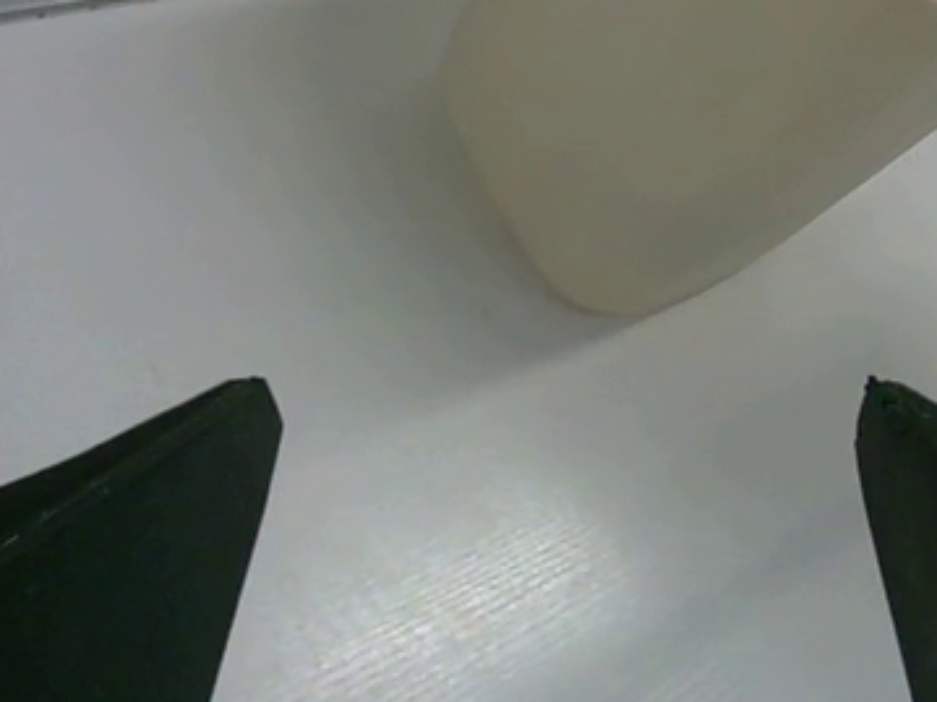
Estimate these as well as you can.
1. if the hand moves 10 centimeters straight ahead, does it still fall short of the bin at pixel [692, 53]
Format: JSON
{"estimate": true}
2. I'm aiming for the bin at pixel [692, 53]: left or right from here? Format: JSON
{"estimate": "right"}
